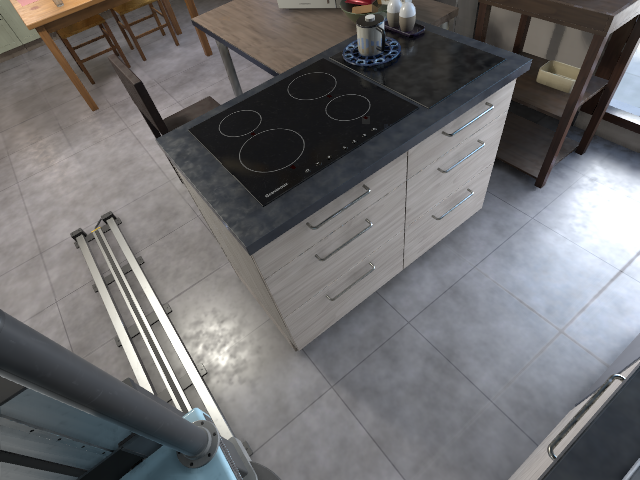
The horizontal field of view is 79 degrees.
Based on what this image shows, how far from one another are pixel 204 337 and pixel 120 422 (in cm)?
137.0

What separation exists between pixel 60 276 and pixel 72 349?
0.535m

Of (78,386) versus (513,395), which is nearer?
(78,386)

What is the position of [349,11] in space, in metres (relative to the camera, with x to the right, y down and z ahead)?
(0.148, -1.150, 1.947)

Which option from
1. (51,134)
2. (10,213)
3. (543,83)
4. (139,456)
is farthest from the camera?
(51,134)

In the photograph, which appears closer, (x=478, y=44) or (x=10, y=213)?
(x=478, y=44)

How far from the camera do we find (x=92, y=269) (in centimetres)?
220.5

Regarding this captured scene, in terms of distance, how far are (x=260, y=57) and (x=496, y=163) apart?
1.472m

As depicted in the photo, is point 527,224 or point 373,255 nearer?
point 373,255

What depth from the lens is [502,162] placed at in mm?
2304

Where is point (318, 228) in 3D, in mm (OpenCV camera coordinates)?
(-5, -35, 1193)

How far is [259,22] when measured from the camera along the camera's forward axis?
2.155 metres

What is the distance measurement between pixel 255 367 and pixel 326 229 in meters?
0.865

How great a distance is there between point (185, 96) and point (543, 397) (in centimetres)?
329.0

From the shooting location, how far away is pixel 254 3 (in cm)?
233.4

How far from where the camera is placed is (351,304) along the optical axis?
5.461 ft

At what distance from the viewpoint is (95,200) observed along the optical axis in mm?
2643

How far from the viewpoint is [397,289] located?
1.887m

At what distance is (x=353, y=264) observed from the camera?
1.466 m

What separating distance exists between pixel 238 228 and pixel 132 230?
5.455 ft

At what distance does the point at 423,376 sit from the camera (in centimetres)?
161.9

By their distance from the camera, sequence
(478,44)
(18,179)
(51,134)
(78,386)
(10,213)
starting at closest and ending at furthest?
(78,386)
(478,44)
(10,213)
(18,179)
(51,134)

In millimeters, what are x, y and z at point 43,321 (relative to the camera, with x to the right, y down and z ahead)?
(-1488, 438, 2081)
